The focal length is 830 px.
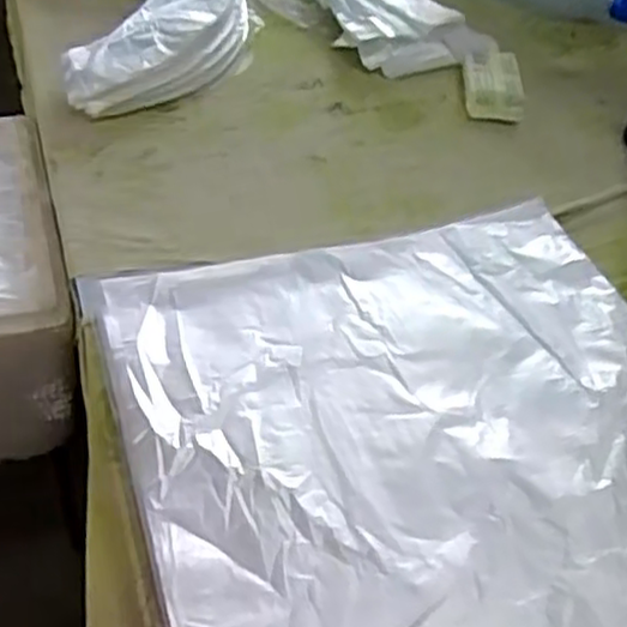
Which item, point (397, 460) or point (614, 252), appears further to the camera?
point (614, 252)

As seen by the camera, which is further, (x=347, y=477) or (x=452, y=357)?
(x=452, y=357)

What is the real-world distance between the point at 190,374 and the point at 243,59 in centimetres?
38.3

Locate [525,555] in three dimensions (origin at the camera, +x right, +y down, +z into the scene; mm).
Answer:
(95, 109, 401)

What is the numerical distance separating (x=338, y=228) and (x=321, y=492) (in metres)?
0.23

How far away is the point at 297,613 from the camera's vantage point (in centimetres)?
37.3

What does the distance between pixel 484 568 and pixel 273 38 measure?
1.775 ft

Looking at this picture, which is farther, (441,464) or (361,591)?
(441,464)

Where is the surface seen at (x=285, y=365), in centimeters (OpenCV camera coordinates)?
(-1.6, 2.8, 46.6)

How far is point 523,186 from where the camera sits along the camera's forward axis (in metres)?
0.61

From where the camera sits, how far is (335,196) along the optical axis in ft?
1.98

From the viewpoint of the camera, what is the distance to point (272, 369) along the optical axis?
46.3 cm

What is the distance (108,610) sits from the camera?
431mm

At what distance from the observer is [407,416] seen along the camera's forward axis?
17.80 inches

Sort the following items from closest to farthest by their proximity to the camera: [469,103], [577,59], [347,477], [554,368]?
[347,477] < [554,368] < [469,103] < [577,59]

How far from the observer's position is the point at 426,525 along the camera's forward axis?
1.343 ft

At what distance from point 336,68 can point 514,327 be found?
336mm

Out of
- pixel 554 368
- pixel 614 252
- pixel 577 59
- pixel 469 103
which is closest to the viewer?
pixel 554 368

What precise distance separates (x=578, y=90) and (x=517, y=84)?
76 mm

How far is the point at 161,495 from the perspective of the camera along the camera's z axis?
399mm

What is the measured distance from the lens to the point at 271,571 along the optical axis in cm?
38.3

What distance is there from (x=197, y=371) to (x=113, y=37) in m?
0.34

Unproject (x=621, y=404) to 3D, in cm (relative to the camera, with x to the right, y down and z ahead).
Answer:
(16.3, 4.7, 46.9)
